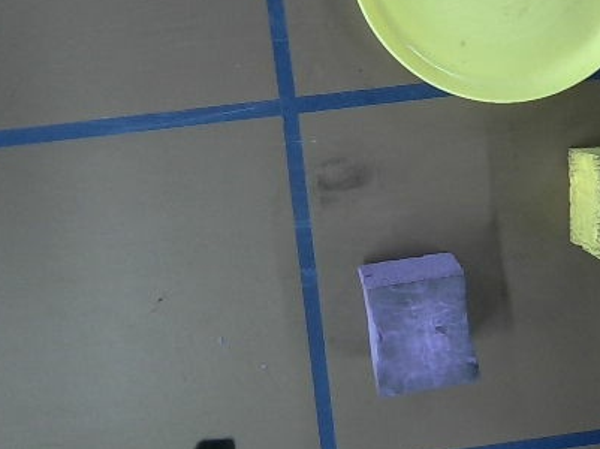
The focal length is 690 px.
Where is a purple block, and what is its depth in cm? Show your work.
Position in the image: (415, 297)
Edge pixels: (408, 259), (429, 388)
Apparent size = √((429 − 408)² + (388 − 259)²) = 131 px
Actual size ≈ 7.5 cm
Distance = focal length × actual size ÷ apparent size = 690 × 7.5 ÷ 131 = 39.5 cm
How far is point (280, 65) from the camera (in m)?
0.415
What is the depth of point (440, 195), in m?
0.432
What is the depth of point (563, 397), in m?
0.455
